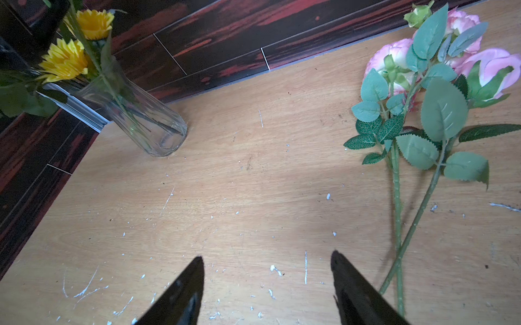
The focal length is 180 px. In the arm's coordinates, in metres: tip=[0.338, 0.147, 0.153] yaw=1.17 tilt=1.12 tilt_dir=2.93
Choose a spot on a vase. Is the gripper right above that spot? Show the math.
Vase: pixel (149, 122)
Spot straight below the gripper: (310, 284)
Gap right in the picture ≈ -0.277 m
Gap up in the picture ≈ 0.259 m
Picture right, in the arm's axes = (cos(yaw), sin(yaw)) = (cos(1.17), sin(1.17)) = (0.390, 0.921)
Picture up, in the arm's axes = (-sin(yaw), cos(yaw)) = (-0.921, 0.390)
Move = gap right × picture right + gap up × picture up = -0.277 × (0.390, 0.921) + 0.259 × (-0.921, 0.390) = (-0.347, -0.154) m
Target = tip + move = (0.338, 0.147) + (-0.347, -0.154) = (-0.009, -0.007) m
Length of the move = √((-0.347)² + (-0.154)²) = 0.380 m
Lined up (within 0.02 m)? 0.380 ≥ 0.02, so no
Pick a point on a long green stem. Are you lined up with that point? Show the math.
Long green stem: pixel (397, 263)
Spot straight below the gripper: (310, 284)
Gap right in the picture ≈ 0.089 m
Gap up in the picture ≈ 0.015 m
Picture right, in the arm's axes = (cos(yaw), sin(yaw)) = (cos(1.17), sin(1.17)) = (0.390, 0.921)
Picture up, in the arm's axes = (-sin(yaw), cos(yaw)) = (-0.921, 0.390)
Move = gap right × picture right + gap up × picture up = 0.089 × (0.390, 0.921) + 0.015 × (-0.921, 0.390) = (0.021, 0.088) m
Target = tip + move = (0.338, 0.147) + (0.021, 0.088) = (0.359, 0.235) m
Length of the move = √(0.021² + 0.088²) = 0.090 m
Lined up (within 0.02 m)? 0.090 ≥ 0.02, so no
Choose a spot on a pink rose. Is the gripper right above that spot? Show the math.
Pink rose: pixel (397, 49)
Spot straight below the gripper: (310, 284)
Gap right in the picture ≈ 0.169 m
Gap up in the picture ≈ 0.263 m
Picture right, in the arm's axes = (cos(yaw), sin(yaw)) = (cos(1.17), sin(1.17)) = (0.390, 0.921)
Picture up, in the arm's axes = (-sin(yaw), cos(yaw)) = (-0.921, 0.390)
Move = gap right × picture right + gap up × picture up = 0.169 × (0.390, 0.921) + 0.263 × (-0.921, 0.390) = (-0.176, 0.258) m
Target = tip + move = (0.338, 0.147) + (-0.176, 0.258) = (0.162, 0.405) m
Length of the move = √((-0.176)² + 0.258²) = 0.312 m
Lined up (within 0.02 m)? 0.312 ≥ 0.02, so no
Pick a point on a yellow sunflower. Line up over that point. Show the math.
Yellow sunflower: pixel (66, 62)
Spot straight below the gripper: (310, 284)
Gap right in the picture ≈ -0.289 m
Gap up in the picture ≈ 0.250 m
Picture right, in the arm's axes = (cos(yaw), sin(yaw)) = (cos(1.17), sin(1.17)) = (0.390, 0.921)
Picture up, in the arm's axes = (-sin(yaw), cos(yaw)) = (-0.921, 0.390)
Move = gap right × picture right + gap up × picture up = -0.289 × (0.390, 0.921) + 0.250 × (-0.921, 0.390) = (-0.343, -0.169) m
Target = tip + move = (0.338, 0.147) + (-0.343, -0.169) = (-0.005, -0.022) m
Length of the move = √((-0.343)² + (-0.169)²) = 0.382 m
Lined up to begin with (within 0.02 m)? 0.382 ≥ 0.02, so no
